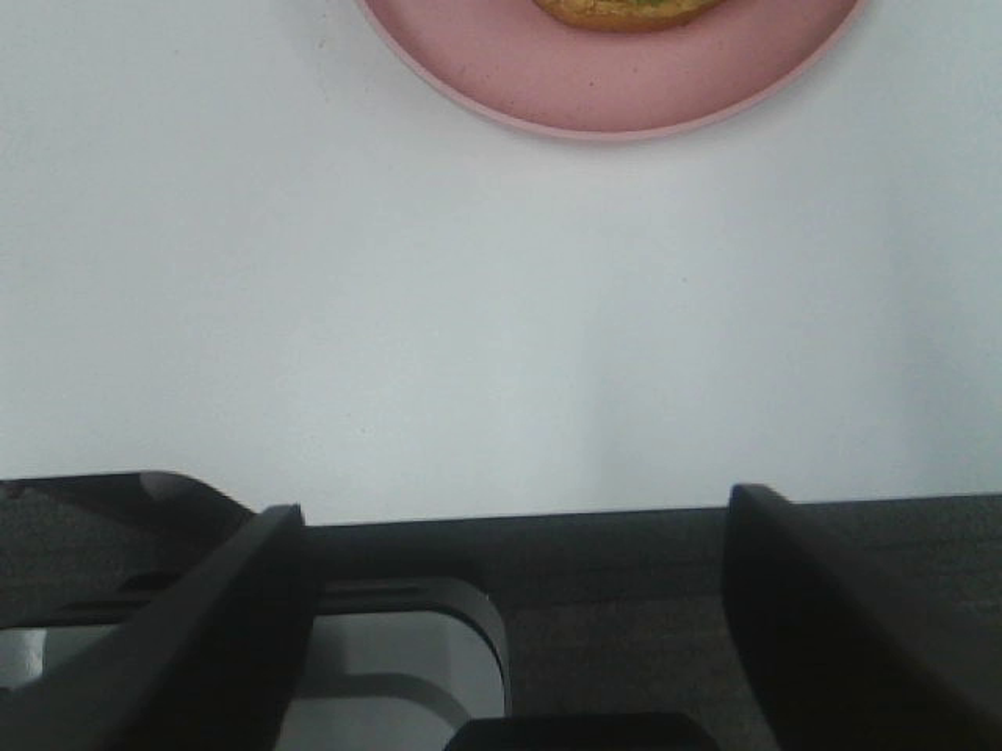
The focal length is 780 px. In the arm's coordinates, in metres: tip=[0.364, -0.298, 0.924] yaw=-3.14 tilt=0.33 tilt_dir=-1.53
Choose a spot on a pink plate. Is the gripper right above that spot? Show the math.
Pink plate: pixel (534, 74)
Spot straight below the gripper: (497, 411)
Offset right in the image: about 0.013 m
Offset up in the image: about 0.128 m
Image right, in the arm's axes = (cos(yaw), sin(yaw)) = (cos(-3.14), sin(-3.14)) = (-1.000, -0.002)
Image up, in the arm's axes = (-sin(yaw), cos(yaw)) = (0.002, -1.000)
Move = offset right * image right + offset up * image up = 0.013 * (-1.000, -0.002) + 0.128 * (0.002, -1.000) = (-0.013, -0.128) m
Target = tip + move = (0.364, -0.298) + (-0.013, -0.128) = (0.351, -0.426) m
Distance to move = sqrt((-0.013)^2 + (-0.128)^2) = 0.129 m
Lined up (within 0.02 m)? 0.129 >= 0.02, so no
